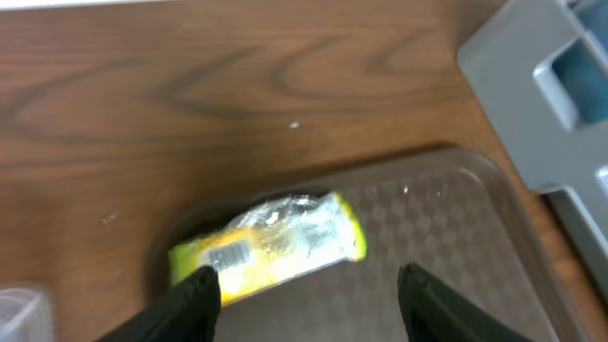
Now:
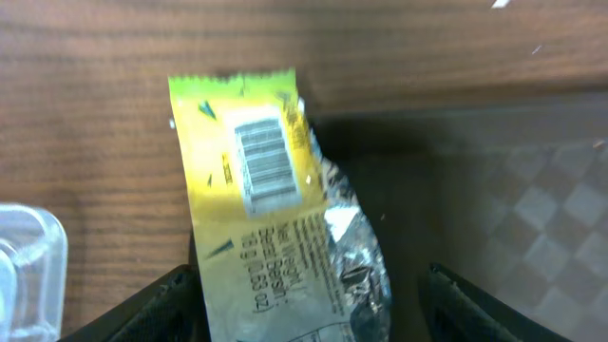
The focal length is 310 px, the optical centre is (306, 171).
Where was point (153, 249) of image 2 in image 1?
[113, 296]
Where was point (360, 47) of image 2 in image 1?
[224, 157]
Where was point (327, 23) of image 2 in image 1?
[203, 144]
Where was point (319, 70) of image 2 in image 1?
[202, 172]
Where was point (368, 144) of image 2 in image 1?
[234, 211]
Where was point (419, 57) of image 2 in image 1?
[256, 159]
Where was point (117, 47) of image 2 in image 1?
[62, 172]
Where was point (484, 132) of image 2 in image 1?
[292, 195]
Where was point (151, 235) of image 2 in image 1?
[110, 287]
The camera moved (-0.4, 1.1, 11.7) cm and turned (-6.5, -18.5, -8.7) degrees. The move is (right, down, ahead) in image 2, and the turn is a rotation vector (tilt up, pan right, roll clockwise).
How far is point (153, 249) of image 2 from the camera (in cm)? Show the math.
Match in image 1: (113, 296)
Lens distortion: small
Corrected for the turn = (113, 296) rotated by (6.5, 18.5, 8.7) degrees = (225, 225)
Shift in x = 225 − 153 = 72 px
Pixels from centre = 225 − 306 = -81 px
Depth = (focal length × move right − pixels from centre × move ahead) ÷ shift = (310 × (-0.4) − (-81) × 11.7) ÷ 72 = (-124 − (-947.7)) ÷ 72 = 823.7 ÷ 72 = 11.4 cm
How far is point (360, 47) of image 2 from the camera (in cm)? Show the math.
Match in image 1: (224, 157)
Lens distortion: small
Corrected for the turn = (224, 157) rotated by (6.5, 18.5, 8.7) degrees = (331, 118)
Shift in y = 118 − 47 = 71 px
Pixels from centre = 118 − 171 = -53 px
Depth = (focal length × move down − pixels from centre × move ahead) ÷ shift = (310 × 1.1 − (-53) × 11.7) ÷ 71 = (341 − (-620.1)) ÷ 71 = 961.1 ÷ 71 = 13.5 cm
